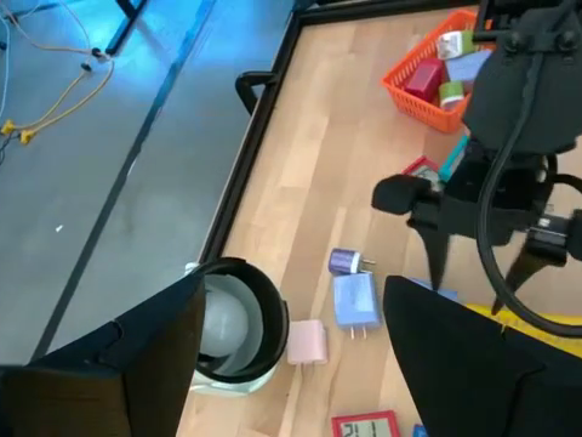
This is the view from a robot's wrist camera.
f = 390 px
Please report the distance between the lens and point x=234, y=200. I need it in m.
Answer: about 0.578m
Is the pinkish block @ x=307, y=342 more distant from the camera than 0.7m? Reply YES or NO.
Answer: NO
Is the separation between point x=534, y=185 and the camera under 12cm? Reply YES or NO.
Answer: NO
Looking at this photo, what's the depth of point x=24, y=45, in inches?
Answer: about 122.8in
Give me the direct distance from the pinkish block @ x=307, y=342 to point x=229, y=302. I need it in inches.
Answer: about 4.7in
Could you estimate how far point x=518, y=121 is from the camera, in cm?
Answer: about 23.6cm
